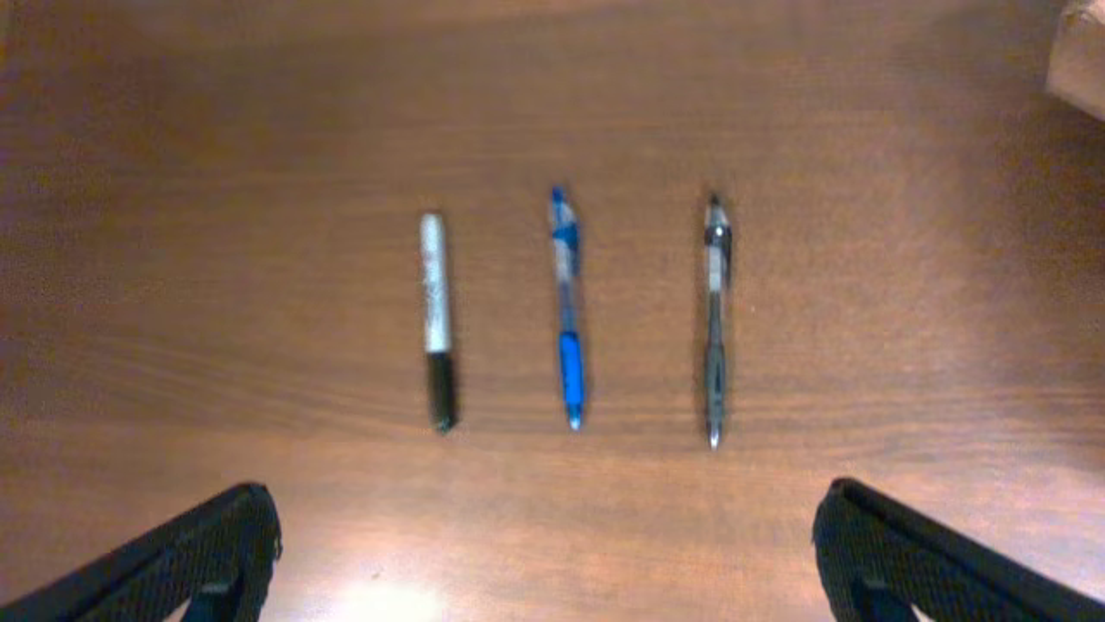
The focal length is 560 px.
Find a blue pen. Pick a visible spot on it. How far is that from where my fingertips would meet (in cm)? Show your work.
Where the fingertips would meet: at (549, 510), depth ≈ 9.5 cm
Blue pen: at (565, 227), depth ≈ 33.6 cm
Forward = object depth - fingertip depth = 33.6 - 9.5 = 24.1 cm
Right of the fingertips ≈ 0.7 cm
Down from the fingertips ≈ -8.4 cm
Distance = √(forward² + right² + down²) = √(24.1² + 0.7² + (-8.4)²) = 25.5 cm
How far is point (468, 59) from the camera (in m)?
0.368
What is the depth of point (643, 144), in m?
0.338
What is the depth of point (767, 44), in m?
0.328
